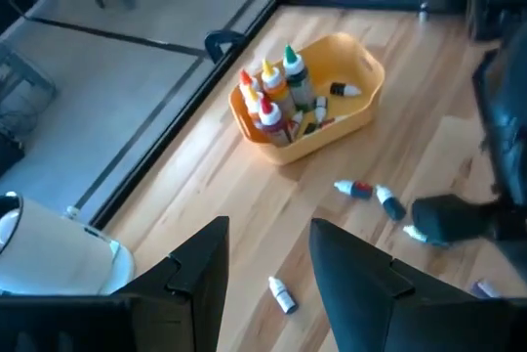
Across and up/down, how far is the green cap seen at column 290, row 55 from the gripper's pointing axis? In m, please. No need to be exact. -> right by 0.05 m; up by 0.07 m
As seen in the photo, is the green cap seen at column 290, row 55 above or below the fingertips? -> above
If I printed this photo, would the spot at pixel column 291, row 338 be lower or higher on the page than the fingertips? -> lower
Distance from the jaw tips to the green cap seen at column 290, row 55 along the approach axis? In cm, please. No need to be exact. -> 38 cm
